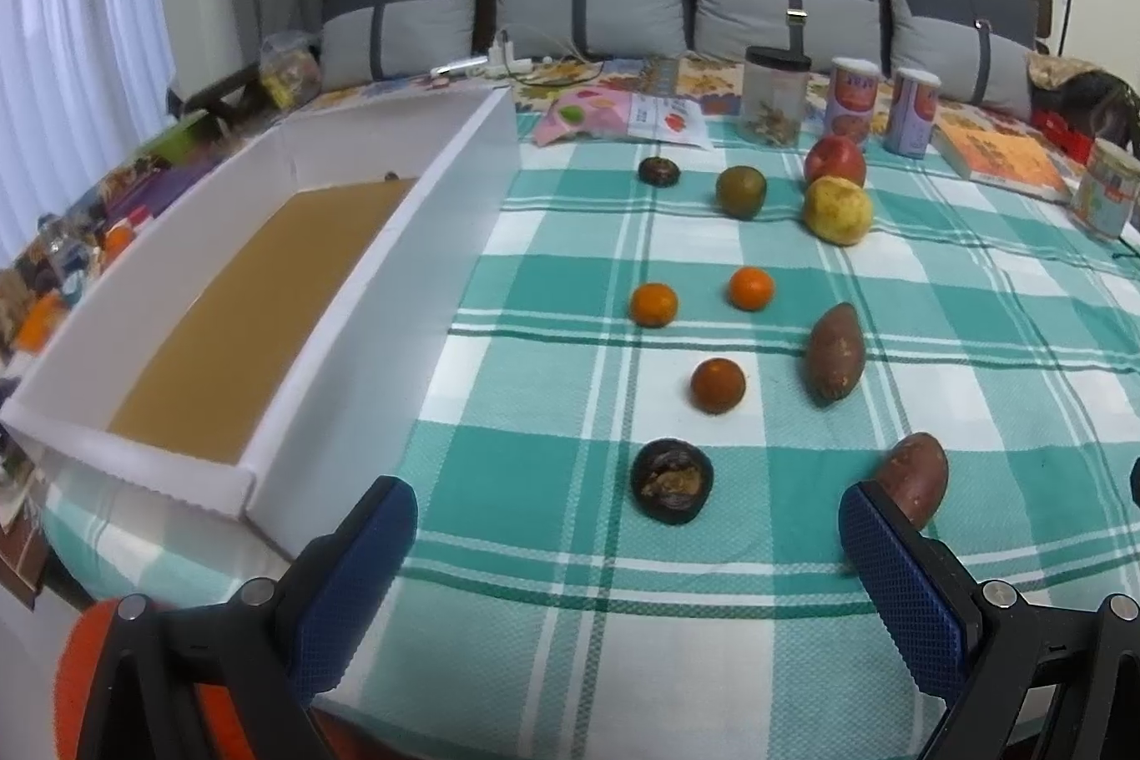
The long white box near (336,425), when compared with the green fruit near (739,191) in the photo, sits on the left.
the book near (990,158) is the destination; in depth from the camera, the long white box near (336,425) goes farther
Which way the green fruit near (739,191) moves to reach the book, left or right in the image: right.
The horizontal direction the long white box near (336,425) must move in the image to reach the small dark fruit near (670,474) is right.
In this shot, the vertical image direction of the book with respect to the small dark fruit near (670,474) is up.
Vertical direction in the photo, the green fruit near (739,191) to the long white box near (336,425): down.
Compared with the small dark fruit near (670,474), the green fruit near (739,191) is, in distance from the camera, farther.
